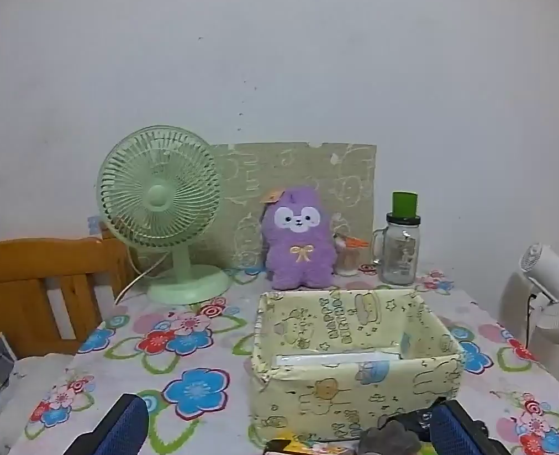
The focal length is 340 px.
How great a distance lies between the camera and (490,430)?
26.5cm

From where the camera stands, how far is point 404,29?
684 mm

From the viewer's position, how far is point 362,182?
76.6 cm

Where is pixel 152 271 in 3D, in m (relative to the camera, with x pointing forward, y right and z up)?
(0.777, -0.306, -0.097)

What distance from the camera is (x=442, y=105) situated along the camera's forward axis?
2.389 feet

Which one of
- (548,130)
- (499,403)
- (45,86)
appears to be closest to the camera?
(499,403)

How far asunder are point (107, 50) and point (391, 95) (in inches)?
26.28

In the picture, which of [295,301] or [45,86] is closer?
[295,301]

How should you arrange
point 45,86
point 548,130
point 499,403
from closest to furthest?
1. point 499,403
2. point 45,86
3. point 548,130

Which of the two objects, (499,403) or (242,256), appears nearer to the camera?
(499,403)

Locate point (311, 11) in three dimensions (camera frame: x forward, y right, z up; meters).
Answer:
(0.671, 0.068, 0.507)

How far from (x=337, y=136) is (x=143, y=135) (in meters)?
0.419

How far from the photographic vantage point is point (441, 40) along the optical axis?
691mm

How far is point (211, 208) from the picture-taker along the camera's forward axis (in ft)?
1.866

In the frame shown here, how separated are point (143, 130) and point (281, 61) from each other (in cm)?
36.0

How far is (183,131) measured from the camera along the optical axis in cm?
52.2

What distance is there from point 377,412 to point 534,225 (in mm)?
868

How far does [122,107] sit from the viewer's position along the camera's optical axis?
2.281ft

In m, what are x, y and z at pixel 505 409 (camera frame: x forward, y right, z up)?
(0.291, 0.268, -0.198)

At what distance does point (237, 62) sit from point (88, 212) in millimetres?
486

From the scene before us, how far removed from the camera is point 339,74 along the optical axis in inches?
27.88

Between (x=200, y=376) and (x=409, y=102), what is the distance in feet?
2.346

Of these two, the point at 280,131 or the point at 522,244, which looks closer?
the point at 280,131
